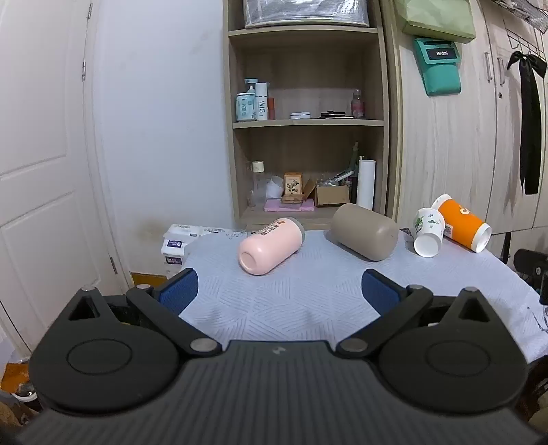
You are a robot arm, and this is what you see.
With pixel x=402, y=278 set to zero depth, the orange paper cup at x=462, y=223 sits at 0.059 m.
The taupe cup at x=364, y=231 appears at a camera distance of 0.394 m.
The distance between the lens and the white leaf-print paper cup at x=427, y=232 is 0.386 m.
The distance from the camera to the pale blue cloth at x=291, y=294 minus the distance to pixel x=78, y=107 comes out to -0.587 m.
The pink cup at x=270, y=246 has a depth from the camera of 0.372 m.
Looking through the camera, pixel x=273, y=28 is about 0.627 m away.
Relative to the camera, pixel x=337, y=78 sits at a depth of 0.906 m.
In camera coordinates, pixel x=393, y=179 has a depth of 0.723 m.
